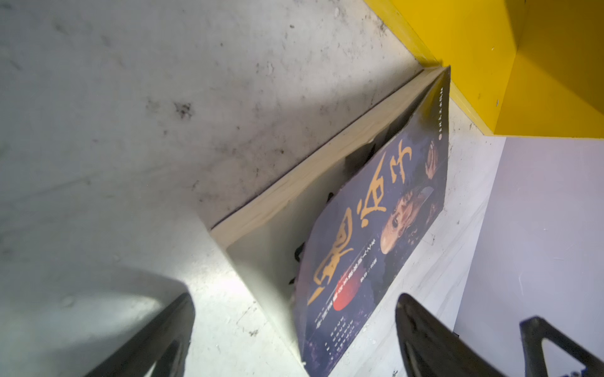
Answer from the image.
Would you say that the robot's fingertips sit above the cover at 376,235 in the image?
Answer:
No.
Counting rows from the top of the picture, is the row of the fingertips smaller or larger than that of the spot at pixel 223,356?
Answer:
The row number is smaller for the fingertips.
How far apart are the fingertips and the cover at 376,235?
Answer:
9 centimeters away.
